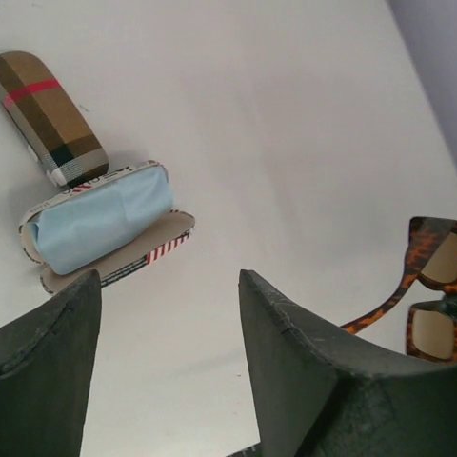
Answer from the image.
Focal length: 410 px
What's the physical length of the closed plaid case at (45, 114), in inches?

5.9

Does the width of the light blue cloth at (97, 224) exceed 5 inches?

No.

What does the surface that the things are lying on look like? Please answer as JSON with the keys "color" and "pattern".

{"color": "white", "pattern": "plain"}

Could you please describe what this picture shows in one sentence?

A gripper's two dark fingers reach over a white surface with a plaid case, an open case holding a light blue cloth, and a pair of tortoiseshell-patterned glasses at the right edge.

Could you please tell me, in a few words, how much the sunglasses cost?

Can't tell from the photo.

For my lab report, what is the width of the closed plaid case at (45, 114), in inches?

2.4

